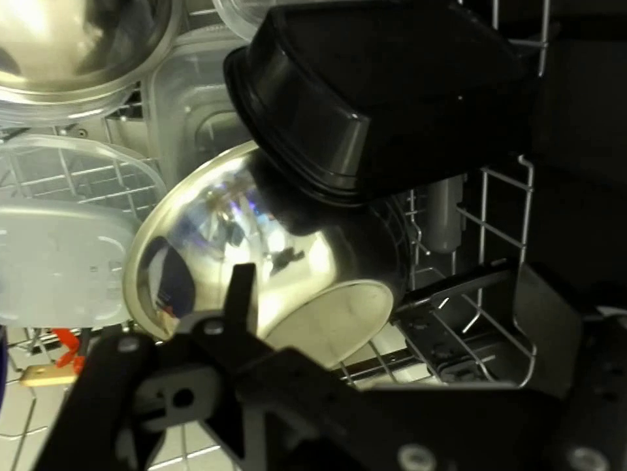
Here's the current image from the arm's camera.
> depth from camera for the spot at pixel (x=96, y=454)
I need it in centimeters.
It's 7.7 centimeters away.
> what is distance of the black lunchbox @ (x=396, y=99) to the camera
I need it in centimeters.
It's 26.6 centimeters away.
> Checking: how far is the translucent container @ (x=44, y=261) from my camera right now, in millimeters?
Somewhere near 357 millimeters.
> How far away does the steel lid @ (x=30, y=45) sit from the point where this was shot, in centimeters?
The camera is 30.0 centimeters from the steel lid @ (x=30, y=45).
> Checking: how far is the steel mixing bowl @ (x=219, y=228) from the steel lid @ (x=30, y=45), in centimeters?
Looks like 17.0 centimeters.
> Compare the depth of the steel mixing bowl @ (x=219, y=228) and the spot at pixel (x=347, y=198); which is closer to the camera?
It's the spot at pixel (x=347, y=198).
